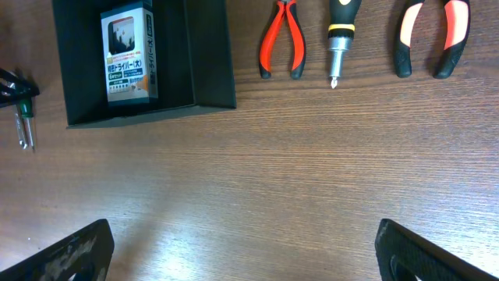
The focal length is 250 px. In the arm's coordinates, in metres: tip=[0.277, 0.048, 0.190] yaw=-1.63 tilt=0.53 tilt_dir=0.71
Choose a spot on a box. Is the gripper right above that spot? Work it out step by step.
Box: pixel (129, 44)
Where the gripper would land: (315, 162)
Offset right in the picture ≈ -0.243 m
Offset up in the picture ≈ 0.148 m
Picture right, in the arm's axes = (cos(yaw), sin(yaw)) = (cos(-1.63), sin(-1.63)) = (-0.059, -0.998)
Picture up, in the arm's axes = (-sin(yaw), cos(yaw)) = (0.998, -0.059)
Move = offset right × picture right + offset up × picture up = -0.243 × (-0.059, -0.998) + 0.148 × (0.998, -0.059) = (0.162, 0.234) m
Goal = tip + move = (0.277, 0.048) + (0.162, 0.234) = (0.439, 0.282) m
Length of the move = √(0.162² + 0.234²) = 0.285 m
Lined up (within 0.02 m)? 0.285 ≥ 0.02, so no
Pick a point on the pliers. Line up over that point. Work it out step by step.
Pliers: pixel (270, 35)
Where the gripper would land: (315, 162)
Offset right in the picture ≈ -0.049 m
Offset up in the picture ≈ 0.139 m
Picture right, in the arm's axes = (cos(yaw), sin(yaw)) = (cos(-1.63), sin(-1.63)) = (-0.059, -0.998)
Picture up, in the arm's axes = (-sin(yaw), cos(yaw)) = (0.998, -0.059)
Move = offset right × picture right + offset up × picture up = -0.049 × (-0.059, -0.998) + 0.139 × (0.998, -0.059) = (0.142, 0.041) m
Goal = tip + move = (0.277, 0.048) + (0.142, 0.041) = (0.419, 0.089) m
Length of the move = √(0.142² + 0.041²) = 0.148 m
Already lined up (within 0.02 m)? 0.148 ≥ 0.02, so no
